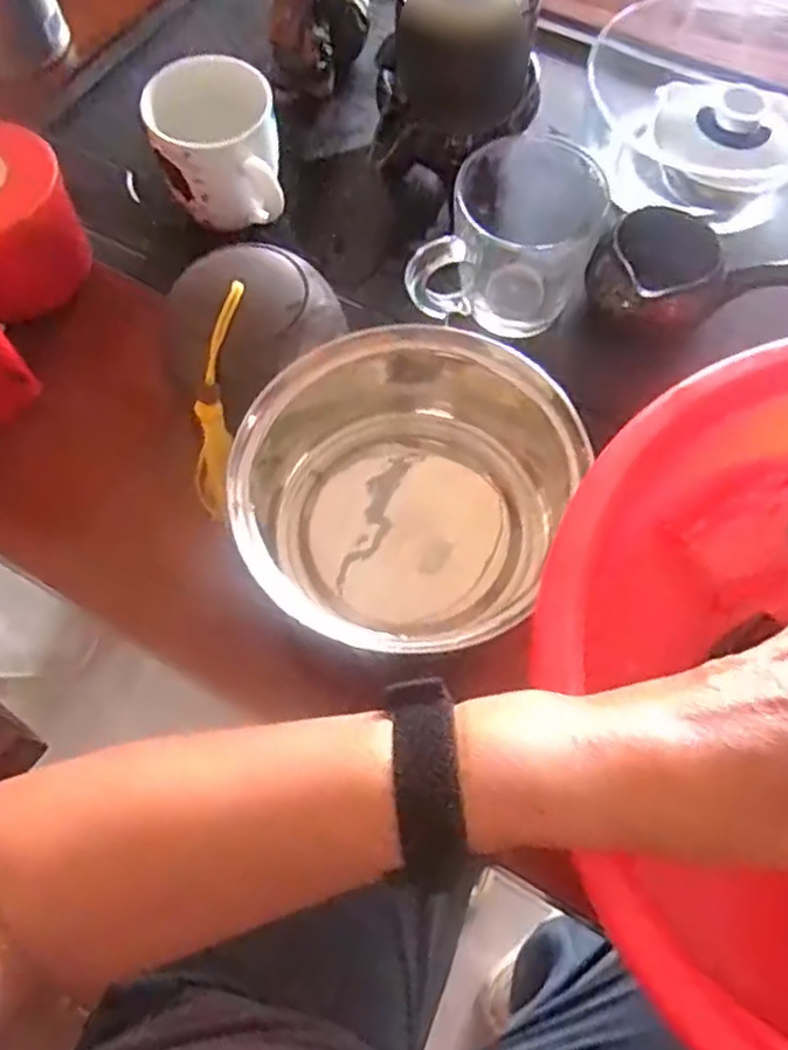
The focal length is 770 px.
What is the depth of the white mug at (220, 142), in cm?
53.1
